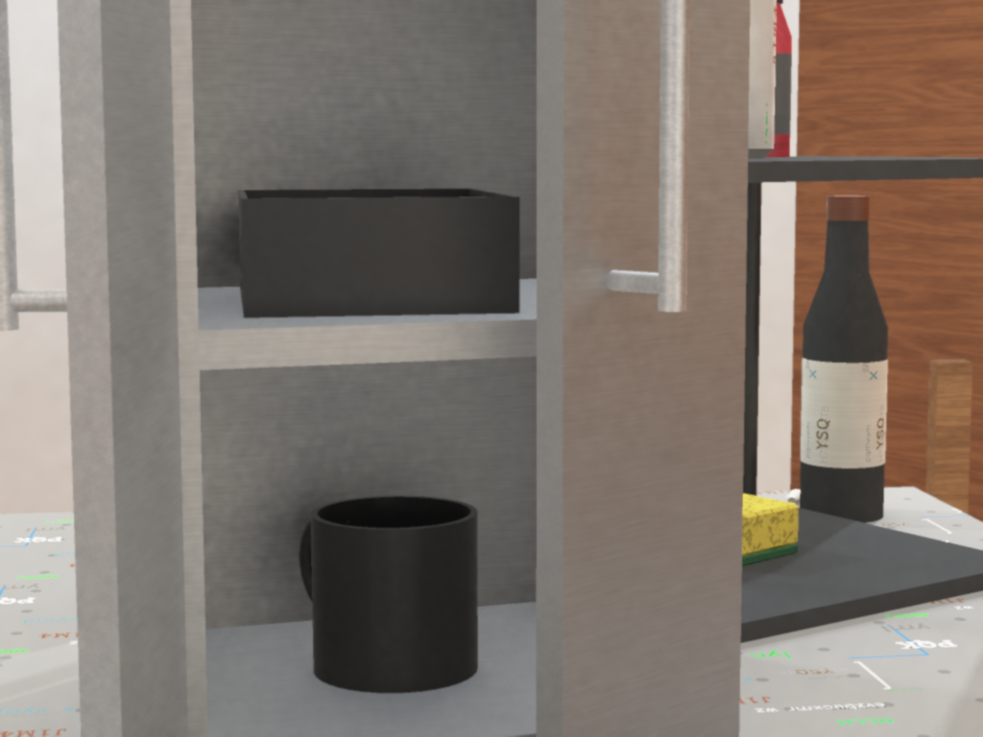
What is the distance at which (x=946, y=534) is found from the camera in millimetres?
1244

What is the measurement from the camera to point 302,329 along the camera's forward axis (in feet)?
2.383

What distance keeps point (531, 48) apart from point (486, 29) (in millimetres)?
27

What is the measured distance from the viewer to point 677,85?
2.201ft

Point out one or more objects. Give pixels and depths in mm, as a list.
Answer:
- bin (378, 252): 769 mm
- bottle (845, 375): 1265 mm

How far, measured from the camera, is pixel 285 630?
37.13 inches

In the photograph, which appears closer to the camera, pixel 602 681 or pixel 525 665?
pixel 602 681

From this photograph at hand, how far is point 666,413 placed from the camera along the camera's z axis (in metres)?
0.737

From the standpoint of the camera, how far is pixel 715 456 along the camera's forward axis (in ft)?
2.504

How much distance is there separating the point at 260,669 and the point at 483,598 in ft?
0.526

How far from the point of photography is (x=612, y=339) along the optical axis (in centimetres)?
71.0

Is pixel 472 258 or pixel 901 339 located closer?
pixel 472 258

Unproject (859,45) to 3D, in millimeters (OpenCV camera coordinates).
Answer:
(1024, -899, 5004)

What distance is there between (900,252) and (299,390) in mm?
4188

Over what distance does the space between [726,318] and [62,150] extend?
11.78 inches

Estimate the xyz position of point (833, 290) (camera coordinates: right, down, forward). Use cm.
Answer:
(24.2, -5.5, 127.1)

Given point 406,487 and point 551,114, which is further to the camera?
point 406,487

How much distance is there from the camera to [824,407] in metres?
1.274
